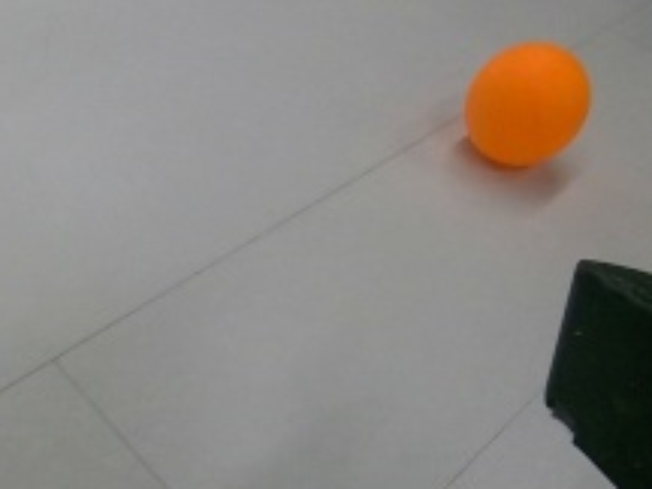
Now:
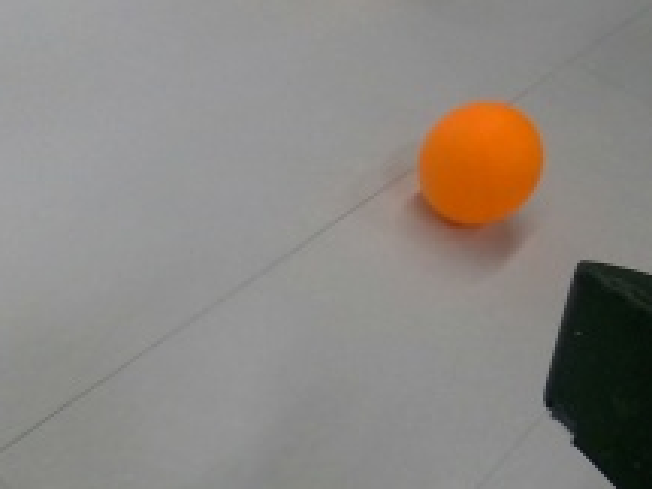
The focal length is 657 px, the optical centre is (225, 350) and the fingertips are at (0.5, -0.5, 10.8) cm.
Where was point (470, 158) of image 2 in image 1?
[518, 99]
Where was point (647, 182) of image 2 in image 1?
out of view
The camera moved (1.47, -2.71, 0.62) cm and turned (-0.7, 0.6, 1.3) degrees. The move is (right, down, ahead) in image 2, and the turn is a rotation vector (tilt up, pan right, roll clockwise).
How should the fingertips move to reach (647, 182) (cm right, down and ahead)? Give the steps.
Same point in image 1: out of view, so can't triangulate
Depth: about 25.4 cm
Right of the camera: about 16.5 cm
Down from the camera: about -6.6 cm
From the fingertips = (right, down, depth) - fingertips = (16.5, -6.6, 25.4) - (0.5, -0.5, 10.8) = (16.0, -6.1, 14.6) cm
Between the fingers? no
